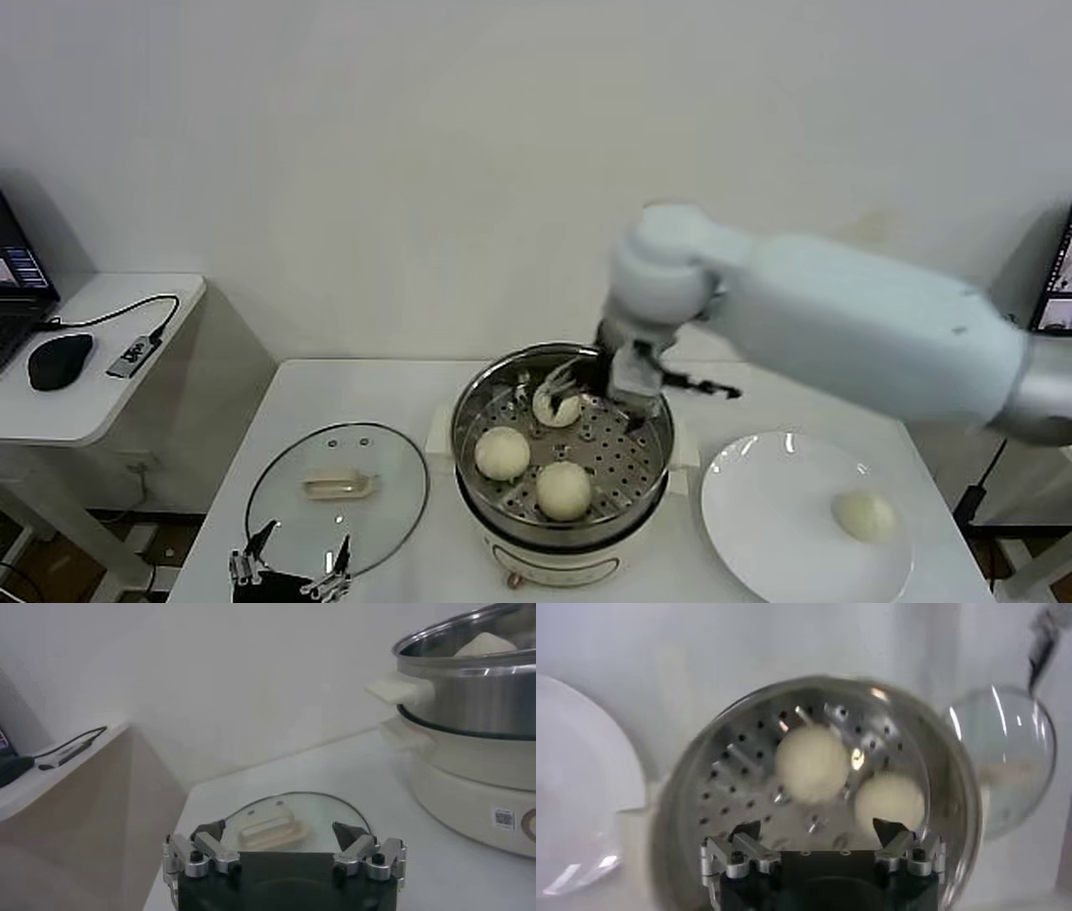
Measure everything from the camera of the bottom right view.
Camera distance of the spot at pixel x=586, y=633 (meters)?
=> 0.353 meters
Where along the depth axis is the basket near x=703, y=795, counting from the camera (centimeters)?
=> 28.3 centimeters
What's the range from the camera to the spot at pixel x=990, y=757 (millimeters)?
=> 503 millimeters
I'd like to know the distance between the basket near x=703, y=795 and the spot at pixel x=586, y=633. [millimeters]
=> 278 millimeters
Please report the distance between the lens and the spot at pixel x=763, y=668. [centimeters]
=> 40.3 centimeters
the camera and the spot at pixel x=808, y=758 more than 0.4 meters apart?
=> no
